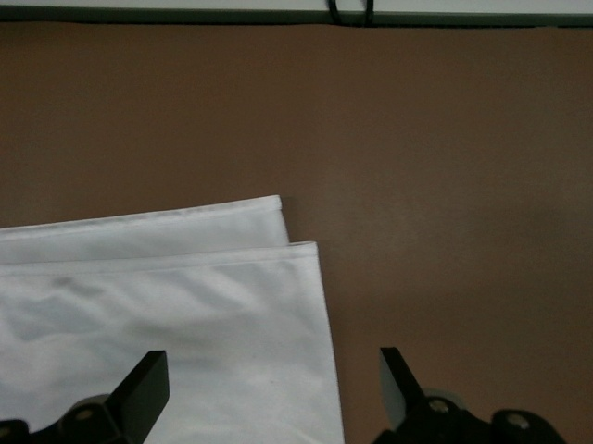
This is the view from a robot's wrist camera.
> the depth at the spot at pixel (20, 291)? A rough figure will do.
Around 27 cm
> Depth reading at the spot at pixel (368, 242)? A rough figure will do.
Around 29 cm
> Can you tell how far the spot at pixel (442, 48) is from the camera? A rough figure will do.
Around 31 cm
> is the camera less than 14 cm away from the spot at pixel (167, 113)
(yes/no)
No
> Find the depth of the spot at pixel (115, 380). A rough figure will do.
Around 27 cm
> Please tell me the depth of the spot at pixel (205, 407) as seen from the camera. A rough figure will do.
Around 27 cm
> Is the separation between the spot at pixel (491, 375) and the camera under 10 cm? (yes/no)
No
